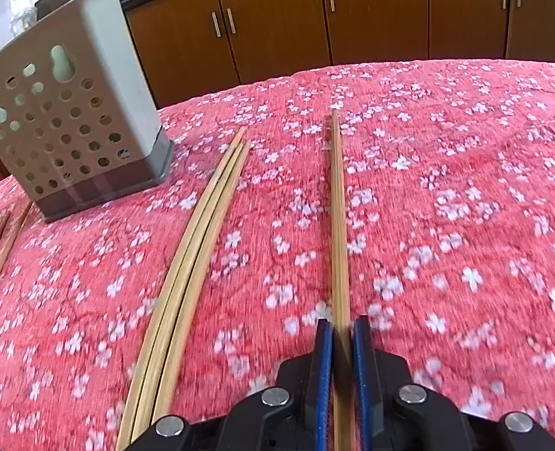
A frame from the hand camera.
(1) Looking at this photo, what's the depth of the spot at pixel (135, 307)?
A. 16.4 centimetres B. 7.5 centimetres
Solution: A.
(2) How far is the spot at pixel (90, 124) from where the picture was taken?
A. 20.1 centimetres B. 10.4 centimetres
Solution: A.
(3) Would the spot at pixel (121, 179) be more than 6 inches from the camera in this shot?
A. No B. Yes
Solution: B.
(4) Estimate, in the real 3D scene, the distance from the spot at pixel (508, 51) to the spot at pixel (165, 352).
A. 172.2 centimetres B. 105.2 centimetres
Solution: A.
